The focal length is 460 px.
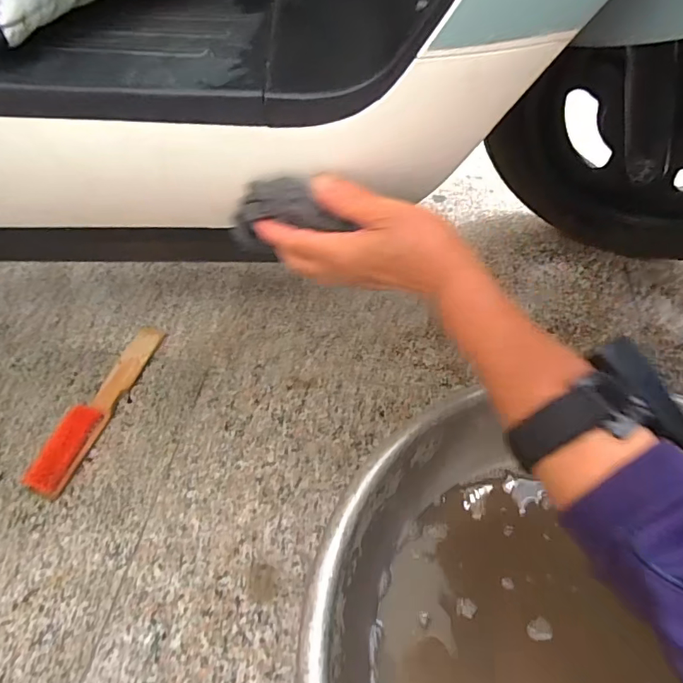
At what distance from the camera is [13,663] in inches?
14.92

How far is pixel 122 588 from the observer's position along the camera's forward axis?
0.409 metres

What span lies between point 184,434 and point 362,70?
0.390 m

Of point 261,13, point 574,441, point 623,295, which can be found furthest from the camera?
point 623,295

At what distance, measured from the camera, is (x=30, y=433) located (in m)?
0.506

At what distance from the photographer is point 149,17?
1.060 feet

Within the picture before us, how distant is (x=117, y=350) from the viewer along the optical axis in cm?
57.1

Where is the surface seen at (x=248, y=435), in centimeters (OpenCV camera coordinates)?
(-9.9, 9.9, 49.2)

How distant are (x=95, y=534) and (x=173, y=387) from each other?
16.6 cm

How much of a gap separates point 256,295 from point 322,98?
36.5 centimetres

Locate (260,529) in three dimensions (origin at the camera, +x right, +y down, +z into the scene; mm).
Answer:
(-76, 176, 434)

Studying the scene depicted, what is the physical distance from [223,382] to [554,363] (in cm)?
37.7

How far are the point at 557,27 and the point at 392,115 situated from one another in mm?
97

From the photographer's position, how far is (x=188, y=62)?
0.288 meters

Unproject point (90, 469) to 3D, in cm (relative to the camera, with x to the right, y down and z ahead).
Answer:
(-25.8, 13.2, 47.7)

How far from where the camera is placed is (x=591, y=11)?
250 mm

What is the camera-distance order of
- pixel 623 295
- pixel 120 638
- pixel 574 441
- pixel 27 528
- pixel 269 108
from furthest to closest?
1. pixel 623 295
2. pixel 27 528
3. pixel 120 638
4. pixel 269 108
5. pixel 574 441

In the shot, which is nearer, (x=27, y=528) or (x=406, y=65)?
(x=406, y=65)

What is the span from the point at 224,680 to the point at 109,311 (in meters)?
0.447

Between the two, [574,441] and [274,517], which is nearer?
[574,441]

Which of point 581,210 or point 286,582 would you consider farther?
point 581,210

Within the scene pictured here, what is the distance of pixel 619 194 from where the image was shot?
0.555 meters

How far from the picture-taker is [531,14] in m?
0.240
